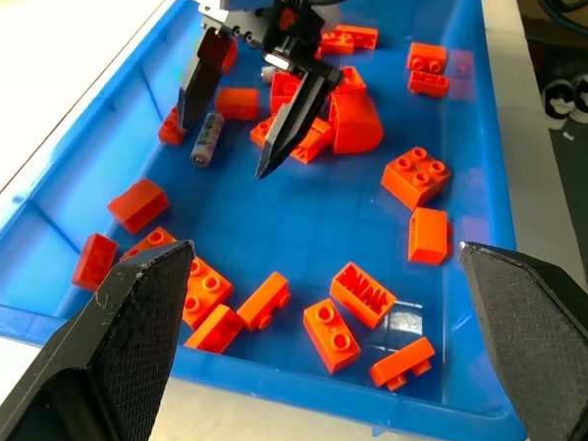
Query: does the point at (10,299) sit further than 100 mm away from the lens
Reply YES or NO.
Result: YES.
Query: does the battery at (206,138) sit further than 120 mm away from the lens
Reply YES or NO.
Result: YES.
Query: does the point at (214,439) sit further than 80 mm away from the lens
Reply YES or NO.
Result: YES.
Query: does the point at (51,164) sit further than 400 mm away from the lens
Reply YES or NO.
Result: NO.
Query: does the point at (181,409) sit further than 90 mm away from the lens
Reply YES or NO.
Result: YES.
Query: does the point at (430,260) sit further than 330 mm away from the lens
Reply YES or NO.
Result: NO.
